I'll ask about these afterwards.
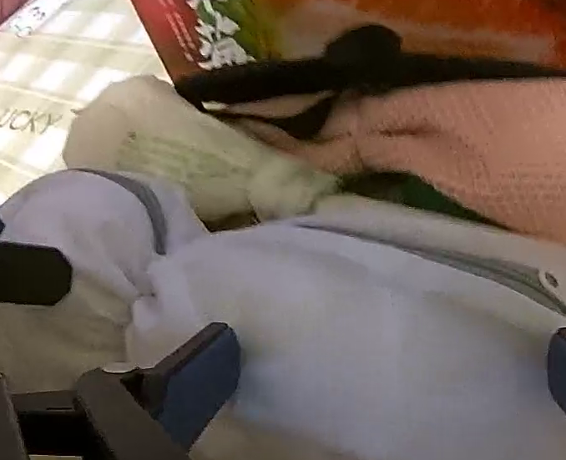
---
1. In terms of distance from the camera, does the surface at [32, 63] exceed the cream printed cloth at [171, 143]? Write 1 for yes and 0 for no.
1
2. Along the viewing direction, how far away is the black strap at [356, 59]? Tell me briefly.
24.3 centimeters from the camera.
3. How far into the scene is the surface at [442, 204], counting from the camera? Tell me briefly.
Close to 21.6 centimeters.
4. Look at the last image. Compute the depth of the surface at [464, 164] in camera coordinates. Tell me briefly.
Estimated at 20.4 centimeters.
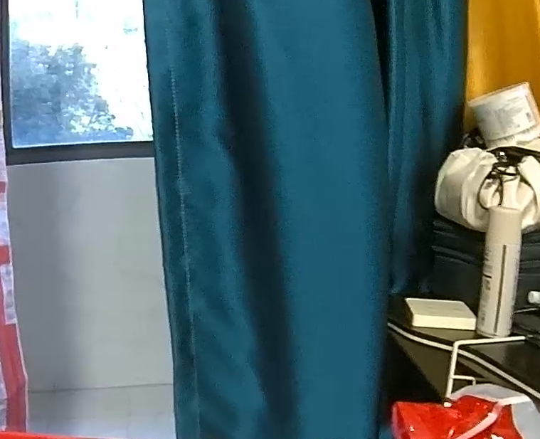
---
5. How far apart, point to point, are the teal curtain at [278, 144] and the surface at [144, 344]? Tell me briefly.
Approximately 180.9 centimeters.
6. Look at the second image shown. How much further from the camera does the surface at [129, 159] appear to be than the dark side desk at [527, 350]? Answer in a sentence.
The surface at [129, 159] sits 159.5 centimeters further back.
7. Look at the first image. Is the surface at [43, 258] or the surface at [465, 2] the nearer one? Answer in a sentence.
The surface at [43, 258] is the nearer one.
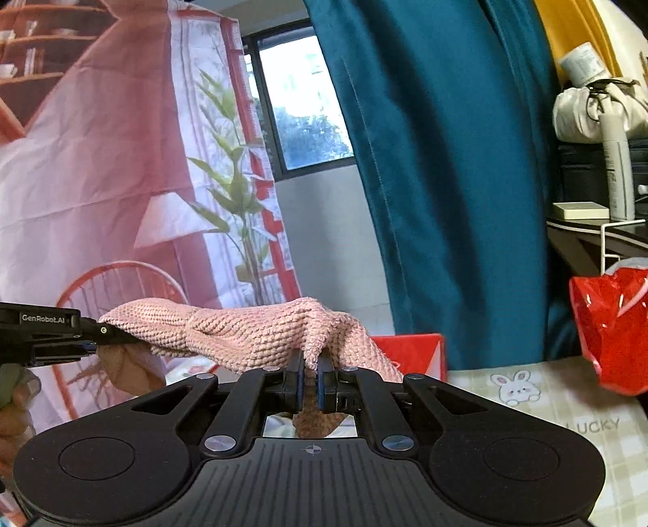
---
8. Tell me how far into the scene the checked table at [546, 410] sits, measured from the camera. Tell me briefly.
29.9 centimeters, roughly.
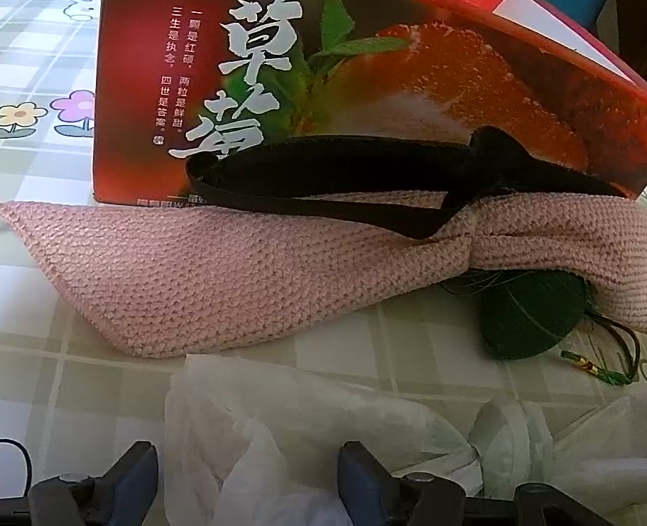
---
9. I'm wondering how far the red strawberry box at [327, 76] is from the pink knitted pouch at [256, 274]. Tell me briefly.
Around 8.4 centimeters.
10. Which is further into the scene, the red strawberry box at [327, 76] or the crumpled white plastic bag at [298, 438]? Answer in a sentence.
The red strawberry box is more distant.
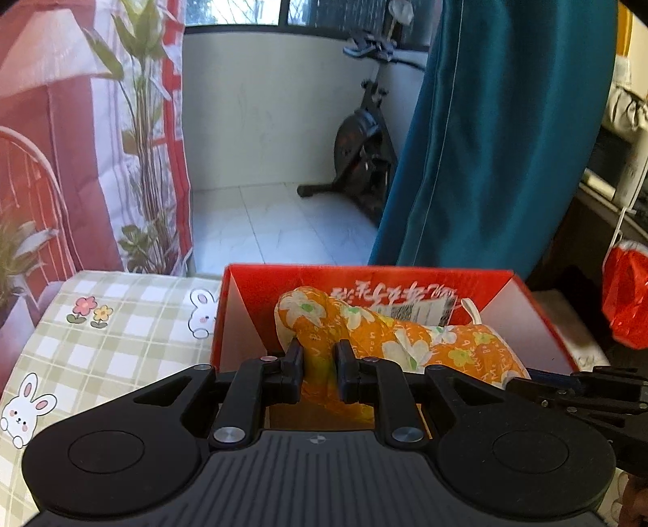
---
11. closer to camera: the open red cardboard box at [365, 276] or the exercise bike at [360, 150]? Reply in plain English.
The open red cardboard box, by the look of it.
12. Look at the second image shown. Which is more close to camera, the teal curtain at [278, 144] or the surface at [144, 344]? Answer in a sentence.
The nearer one is the teal curtain at [278, 144].
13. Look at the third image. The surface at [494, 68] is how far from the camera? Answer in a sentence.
The depth is 26.9 centimeters.
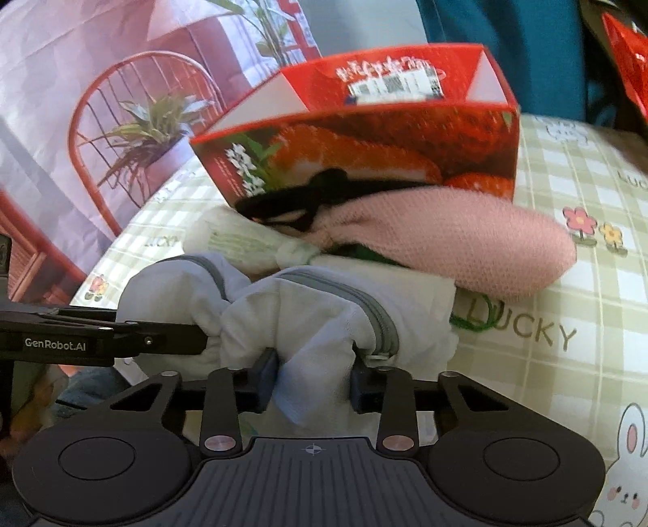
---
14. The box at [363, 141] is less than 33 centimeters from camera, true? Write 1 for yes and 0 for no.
1
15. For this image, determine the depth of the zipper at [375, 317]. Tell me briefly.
Depth: 11.4 centimeters.
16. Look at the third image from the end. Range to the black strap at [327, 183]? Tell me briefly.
About 20.8 centimeters from the camera.
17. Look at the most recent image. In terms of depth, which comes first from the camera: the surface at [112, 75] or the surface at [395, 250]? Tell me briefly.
Should be the surface at [395, 250].
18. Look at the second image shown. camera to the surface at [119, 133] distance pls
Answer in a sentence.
Its depth is about 224.7 centimeters.
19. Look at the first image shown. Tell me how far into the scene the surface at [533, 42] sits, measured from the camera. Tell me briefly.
Around 22.6 centimeters.
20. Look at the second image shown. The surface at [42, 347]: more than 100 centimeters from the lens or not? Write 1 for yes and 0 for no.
1
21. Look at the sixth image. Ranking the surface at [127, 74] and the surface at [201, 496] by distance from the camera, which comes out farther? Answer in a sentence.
I'd go with the surface at [127, 74].
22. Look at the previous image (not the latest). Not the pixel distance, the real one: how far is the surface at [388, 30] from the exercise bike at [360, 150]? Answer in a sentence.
My estimate is 105.7 centimeters.
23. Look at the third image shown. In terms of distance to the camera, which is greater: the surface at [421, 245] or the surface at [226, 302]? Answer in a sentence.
The surface at [226, 302] is further away.
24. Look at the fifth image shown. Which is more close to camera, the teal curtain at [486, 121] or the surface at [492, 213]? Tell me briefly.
Looks like the teal curtain at [486, 121].
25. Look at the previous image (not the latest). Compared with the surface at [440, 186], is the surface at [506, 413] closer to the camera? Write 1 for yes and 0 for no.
1
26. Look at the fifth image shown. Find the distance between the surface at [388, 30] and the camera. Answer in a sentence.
It's about 152.4 centimeters away.
